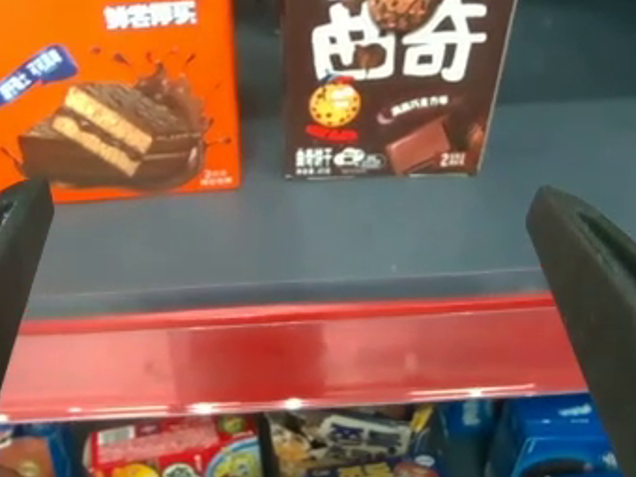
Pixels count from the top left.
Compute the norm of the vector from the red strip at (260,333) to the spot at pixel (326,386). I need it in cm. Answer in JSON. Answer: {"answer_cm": 3.2}
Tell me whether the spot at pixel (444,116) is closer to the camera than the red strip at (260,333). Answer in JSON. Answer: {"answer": false}
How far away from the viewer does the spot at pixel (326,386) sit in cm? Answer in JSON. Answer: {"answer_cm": 22.5}
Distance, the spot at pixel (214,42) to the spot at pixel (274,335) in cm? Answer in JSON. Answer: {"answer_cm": 10.9}
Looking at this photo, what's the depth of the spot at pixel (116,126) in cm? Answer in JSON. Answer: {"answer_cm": 23.5}
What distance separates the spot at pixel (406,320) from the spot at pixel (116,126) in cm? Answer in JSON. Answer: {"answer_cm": 13.4}
